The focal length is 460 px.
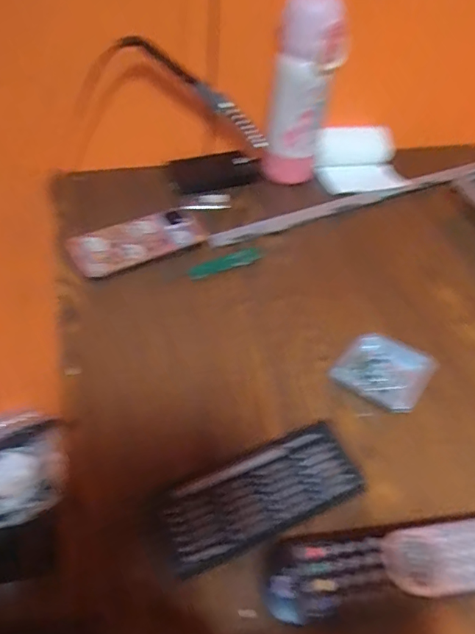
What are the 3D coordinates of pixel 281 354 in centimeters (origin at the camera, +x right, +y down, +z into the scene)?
(4.2, 3.5, 44.2)

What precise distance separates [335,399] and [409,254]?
22.4 centimetres

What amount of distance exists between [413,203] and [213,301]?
298 millimetres

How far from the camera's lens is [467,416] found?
413 mm

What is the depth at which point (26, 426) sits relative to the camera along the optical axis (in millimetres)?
925

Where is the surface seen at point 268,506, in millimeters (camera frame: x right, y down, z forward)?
(22, 138, 337)

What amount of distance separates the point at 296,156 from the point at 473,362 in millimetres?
313

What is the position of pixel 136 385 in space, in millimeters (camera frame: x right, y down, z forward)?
(-91, 61, 418)

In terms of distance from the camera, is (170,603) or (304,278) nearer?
(170,603)

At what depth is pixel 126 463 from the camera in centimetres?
36.0

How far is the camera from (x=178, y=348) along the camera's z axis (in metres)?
0.454

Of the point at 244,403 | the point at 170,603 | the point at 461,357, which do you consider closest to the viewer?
the point at 170,603

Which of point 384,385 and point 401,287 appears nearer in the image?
point 384,385

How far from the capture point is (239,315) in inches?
18.77

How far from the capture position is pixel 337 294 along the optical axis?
48.8 centimetres

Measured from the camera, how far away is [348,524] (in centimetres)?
34.1

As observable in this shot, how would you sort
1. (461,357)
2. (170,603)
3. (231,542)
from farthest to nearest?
(461,357) → (231,542) → (170,603)

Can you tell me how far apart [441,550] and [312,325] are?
0.219m

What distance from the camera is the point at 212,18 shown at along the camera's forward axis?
1.543 ft

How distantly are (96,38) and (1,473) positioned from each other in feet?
2.568

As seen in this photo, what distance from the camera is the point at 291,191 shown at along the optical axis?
598 mm

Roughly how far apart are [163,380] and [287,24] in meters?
0.367

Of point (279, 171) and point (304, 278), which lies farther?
point (279, 171)
